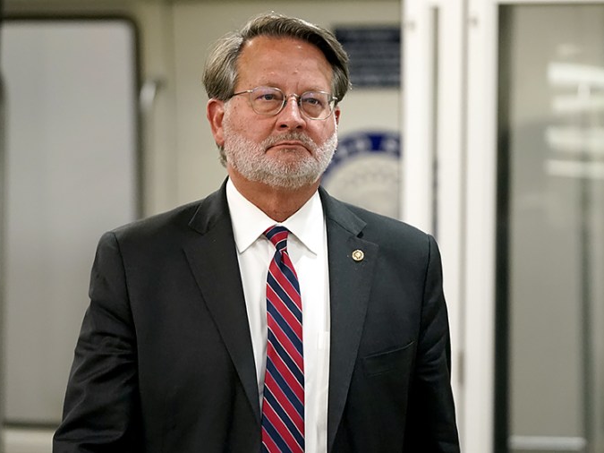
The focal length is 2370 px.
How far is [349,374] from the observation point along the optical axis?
15.9 ft

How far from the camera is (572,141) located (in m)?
7.31

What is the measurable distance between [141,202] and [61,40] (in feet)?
2.85

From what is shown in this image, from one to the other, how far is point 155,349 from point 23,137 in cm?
665

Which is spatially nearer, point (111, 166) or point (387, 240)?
point (387, 240)

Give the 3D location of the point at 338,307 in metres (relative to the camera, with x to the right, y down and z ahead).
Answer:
(0.08, 0.17, 4.96)

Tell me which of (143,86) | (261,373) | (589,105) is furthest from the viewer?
(143,86)

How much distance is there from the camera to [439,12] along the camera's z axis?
23.9 feet

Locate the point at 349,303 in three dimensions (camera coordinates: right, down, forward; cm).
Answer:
(10, 16, 498)

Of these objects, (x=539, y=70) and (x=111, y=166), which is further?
(x=111, y=166)

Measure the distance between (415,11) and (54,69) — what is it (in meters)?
4.36

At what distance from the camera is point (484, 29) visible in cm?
721

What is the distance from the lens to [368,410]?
4895mm

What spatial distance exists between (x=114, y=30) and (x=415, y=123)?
13.6 ft

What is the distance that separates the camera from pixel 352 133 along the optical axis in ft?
36.5

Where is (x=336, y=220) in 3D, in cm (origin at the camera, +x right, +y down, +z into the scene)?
(7, -1, 523)

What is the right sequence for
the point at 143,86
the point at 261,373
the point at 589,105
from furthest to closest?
the point at 143,86, the point at 589,105, the point at 261,373

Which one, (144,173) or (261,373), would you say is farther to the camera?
(144,173)

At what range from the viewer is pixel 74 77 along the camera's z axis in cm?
1133

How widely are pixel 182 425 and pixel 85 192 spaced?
21.8ft

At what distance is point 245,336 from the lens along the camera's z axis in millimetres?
4828

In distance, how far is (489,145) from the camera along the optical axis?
730cm

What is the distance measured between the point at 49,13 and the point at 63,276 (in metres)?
1.27
